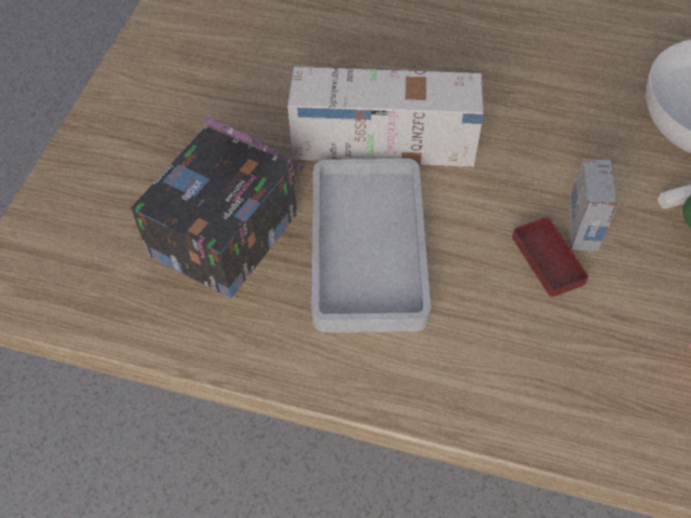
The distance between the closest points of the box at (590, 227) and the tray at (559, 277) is 0.2 inches.
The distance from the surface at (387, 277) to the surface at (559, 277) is 5.9 inches.
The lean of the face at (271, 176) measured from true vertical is 90 degrees.
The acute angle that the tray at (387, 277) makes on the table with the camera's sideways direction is 89 degrees.
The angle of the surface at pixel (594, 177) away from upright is 90 degrees.
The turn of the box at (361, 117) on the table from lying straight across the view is 3 degrees.
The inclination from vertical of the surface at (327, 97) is 90 degrees.
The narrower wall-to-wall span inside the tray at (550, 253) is 1.3 inches.
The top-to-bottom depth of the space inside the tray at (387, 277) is 0.6 inches.
